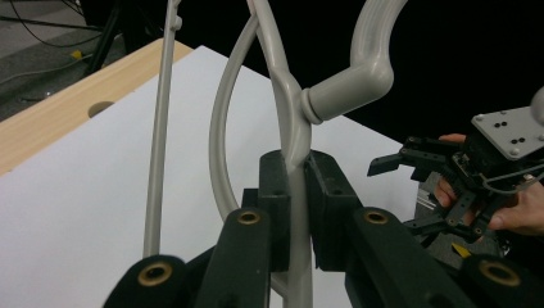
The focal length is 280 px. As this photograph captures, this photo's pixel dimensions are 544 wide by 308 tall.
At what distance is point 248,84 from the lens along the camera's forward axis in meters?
0.548

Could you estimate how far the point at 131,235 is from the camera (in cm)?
32.7

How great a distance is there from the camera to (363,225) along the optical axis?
68mm

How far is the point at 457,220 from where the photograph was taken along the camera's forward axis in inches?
10.65

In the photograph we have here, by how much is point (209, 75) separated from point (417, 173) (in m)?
0.402

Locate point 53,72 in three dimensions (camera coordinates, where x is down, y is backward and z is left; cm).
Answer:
(-38.5, -129.7, 102.8)

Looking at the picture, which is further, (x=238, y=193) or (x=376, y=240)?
(x=238, y=193)

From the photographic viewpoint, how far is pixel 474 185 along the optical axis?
0.928 feet

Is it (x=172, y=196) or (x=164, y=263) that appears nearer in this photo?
(x=164, y=263)

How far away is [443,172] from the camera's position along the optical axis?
0.309 m

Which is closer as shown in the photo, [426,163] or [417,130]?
[426,163]

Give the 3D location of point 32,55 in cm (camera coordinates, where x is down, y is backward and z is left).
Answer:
(-47.2, -132.3, 114.6)

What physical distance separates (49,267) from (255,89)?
0.408 meters

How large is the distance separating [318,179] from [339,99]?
0.031 meters

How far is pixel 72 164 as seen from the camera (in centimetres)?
36.2

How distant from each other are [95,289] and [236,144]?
259mm

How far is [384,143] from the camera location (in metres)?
0.533
